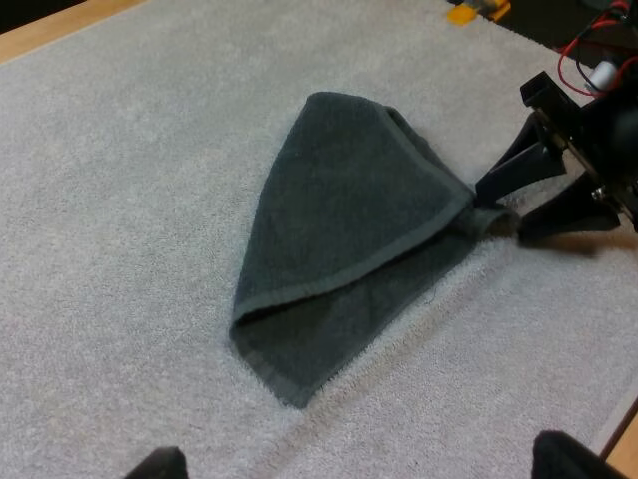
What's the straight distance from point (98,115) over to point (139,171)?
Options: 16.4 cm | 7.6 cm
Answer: 7.6 cm
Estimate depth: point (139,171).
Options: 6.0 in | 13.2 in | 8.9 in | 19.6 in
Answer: 19.6 in
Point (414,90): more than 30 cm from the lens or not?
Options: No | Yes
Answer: Yes
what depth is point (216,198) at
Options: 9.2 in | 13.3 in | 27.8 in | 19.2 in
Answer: 19.2 in
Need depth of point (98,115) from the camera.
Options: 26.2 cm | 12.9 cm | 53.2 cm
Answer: 53.2 cm
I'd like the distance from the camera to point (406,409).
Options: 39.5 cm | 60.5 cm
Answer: 39.5 cm
